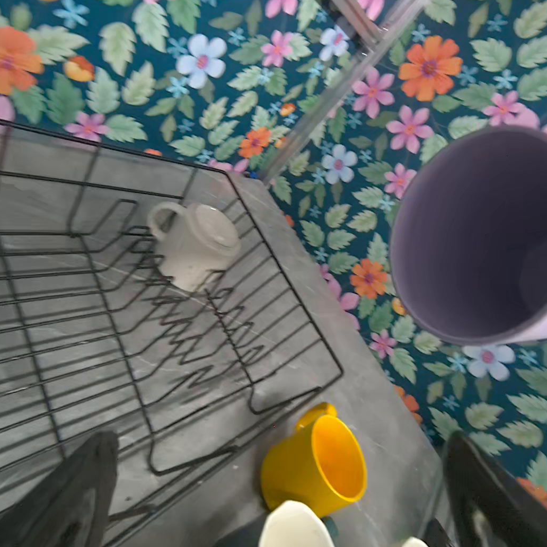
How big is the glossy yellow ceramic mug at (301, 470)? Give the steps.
Actual span ≈ 11.9 cm
Endpoints: (262, 490), (358, 442)
Span in the image = √((358 − 262)² + (490 − 442)²) = 107 px
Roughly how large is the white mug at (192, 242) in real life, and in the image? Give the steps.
Actual span ≈ 10.3 cm
Endpoints: (164, 202), (213, 271)
Span in the image = √((213 − 164)² + (271 − 202)²) = 85 px
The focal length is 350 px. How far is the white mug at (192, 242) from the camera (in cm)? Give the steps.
Distance = focal length × actual span / span in the image = 350 × 10.3 / 85 = 42.4 cm
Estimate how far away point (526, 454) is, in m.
0.687
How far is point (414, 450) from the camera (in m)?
0.666
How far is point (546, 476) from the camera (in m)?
0.671
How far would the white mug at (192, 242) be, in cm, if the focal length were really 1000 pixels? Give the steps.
Distance = focal length × actual span / span in the image = 1000 × 10.3 / 85 = 121.2 cm
